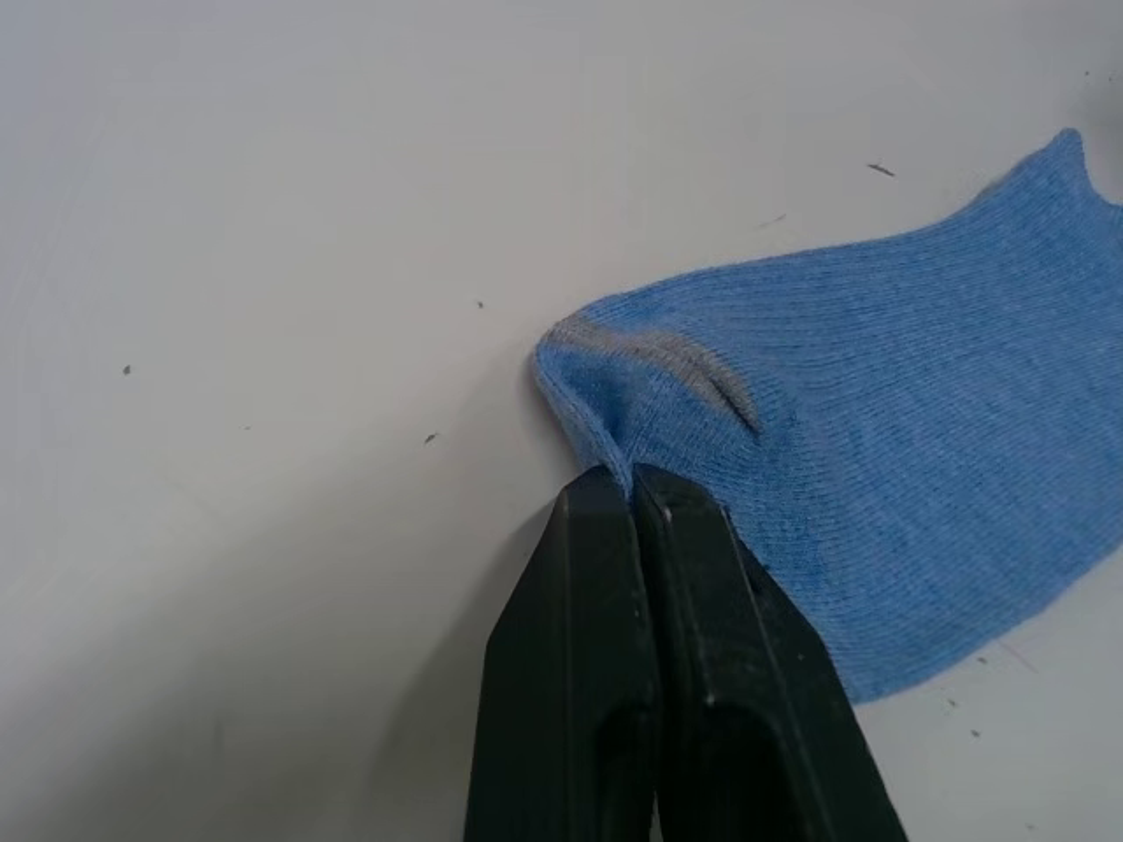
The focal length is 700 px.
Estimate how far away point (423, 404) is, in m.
0.109
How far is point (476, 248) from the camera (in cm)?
12.8
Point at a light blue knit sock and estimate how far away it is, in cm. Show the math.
Location: (899, 404)
Edge pixels: (815, 252), (961, 656)
Size in pixels = √((961 - 815)² + (656 - 252)²) = 430 px
Real size ≈ 7.5 cm
Distance = focal length × real size / size in pixels = 700 × 7.5 / 430 = 12.2 cm
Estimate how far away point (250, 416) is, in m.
0.103
